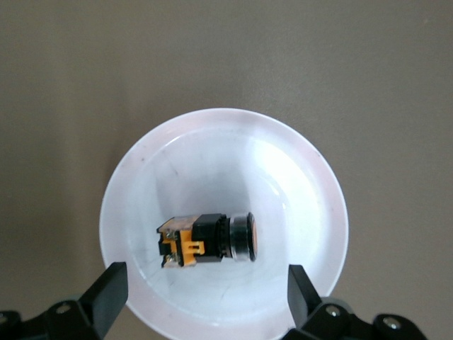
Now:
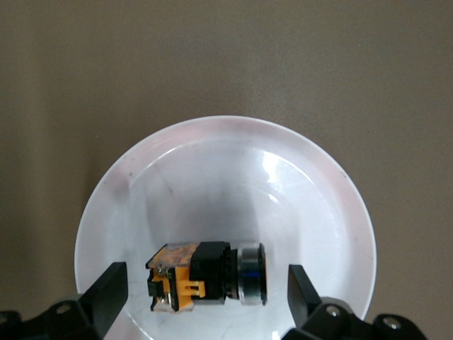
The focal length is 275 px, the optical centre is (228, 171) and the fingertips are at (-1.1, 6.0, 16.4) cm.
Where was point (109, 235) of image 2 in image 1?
[126, 211]
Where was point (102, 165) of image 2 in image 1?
[120, 152]
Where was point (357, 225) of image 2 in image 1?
[333, 198]
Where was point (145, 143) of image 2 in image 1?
[154, 133]
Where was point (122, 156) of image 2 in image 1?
[135, 144]
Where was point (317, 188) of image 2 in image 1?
[298, 167]
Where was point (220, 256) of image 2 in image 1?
[216, 223]
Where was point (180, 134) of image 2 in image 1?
[183, 125]
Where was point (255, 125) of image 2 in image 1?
[245, 115]
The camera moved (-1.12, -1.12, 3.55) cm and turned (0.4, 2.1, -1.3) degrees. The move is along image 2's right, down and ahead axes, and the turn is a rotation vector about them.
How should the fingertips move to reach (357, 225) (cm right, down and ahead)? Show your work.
Match in image 1: (333, 198)
Lens distortion: small
Without the rotation = (333, 198) rotated by (-0.4, -2.1, 1.3) degrees = (321, 202)
Parallax in x = 321 − 357 = -36 px
Pixels from centre = 321 − 228 = 93 px
Depth = (focal length × move right − pixels from centre × move ahead) / parallax = (275 × (-1.12) − 93 × 3.55) / (-36) = (-308 − 330.15) / (-36) = -638.15 / (-36) = 17.7 cm
Right of the camera = (x − centre x) × depth / focal length = (357 − 228) × 17.7 / 275 = 8.3 cm
Down from the camera = (y − centre y) × depth / focal length = (225 − 171) × 17.7 / 275 = 3.5 cm
Offset = (right, down, depth) − fingertips = (8.3, 3.5, 17.7) − (-1.1, 6.0, 16.4) = (9.4, -2.5, 1.3) cm
Between the fingers? no
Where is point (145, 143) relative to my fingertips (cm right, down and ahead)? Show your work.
Match in image 1: (154, 133)
Lens distortion: small
Without the rotation = (154, 133) rotated by (-0.4, -2.1, 1.3) degrees = (144, 133)
Parallax in y = 133 − 143 = -10 px
Pixels from centre = 133 − 171 = -38 px
Depth = (focal length × move down − pixels from centre × move ahead) / parallax = (275 × (-1.12) − (-38) × 3.55) / (-10) = (-308 − (-134.9)) / (-10) = -173.1 / (-10) = 17.3 cm
Right of the camera = (x − centre x) × depth / focal length = (145 − 228) × 17.3 / 275 = -5.2 cm
Down from the camera = (y − centre y) × depth / focal length = (143 − 171) × 17.3 / 275 = -1.8 cm
Offset = (right, down, depth) − fingertips = (-5.2, -1.8, 17.3) − (-1.1, 6.0, 16.4) = (-4.1, -7.8, 0.9) cm
Between the fingers? no
